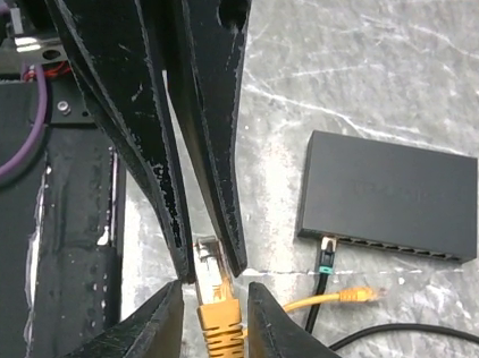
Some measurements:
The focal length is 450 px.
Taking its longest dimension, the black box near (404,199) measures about 16.0cm.
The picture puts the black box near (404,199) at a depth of 40.5cm.
